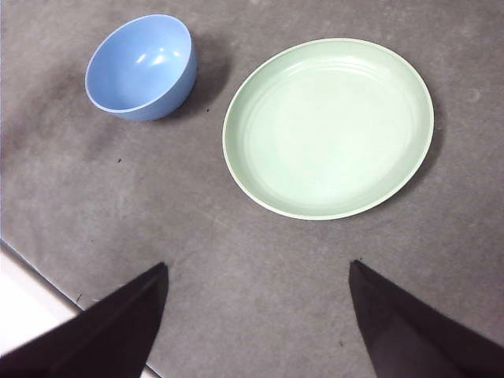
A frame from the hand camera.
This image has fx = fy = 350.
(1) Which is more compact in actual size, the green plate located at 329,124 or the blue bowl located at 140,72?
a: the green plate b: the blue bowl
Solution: b
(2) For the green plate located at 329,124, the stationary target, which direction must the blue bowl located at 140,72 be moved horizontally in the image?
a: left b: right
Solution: b
